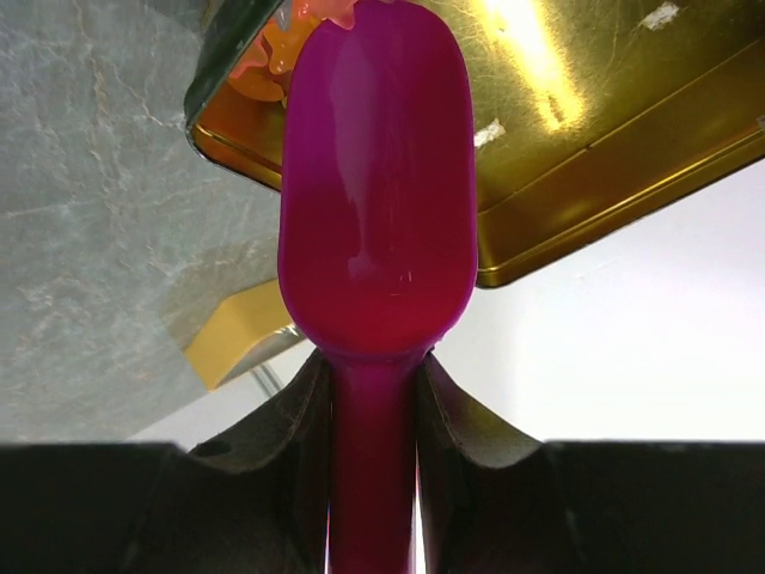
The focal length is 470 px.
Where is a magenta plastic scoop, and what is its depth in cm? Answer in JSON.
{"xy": [378, 244], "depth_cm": 12.7}
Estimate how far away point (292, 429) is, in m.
0.08
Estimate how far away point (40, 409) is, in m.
0.36
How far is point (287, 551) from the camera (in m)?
0.07
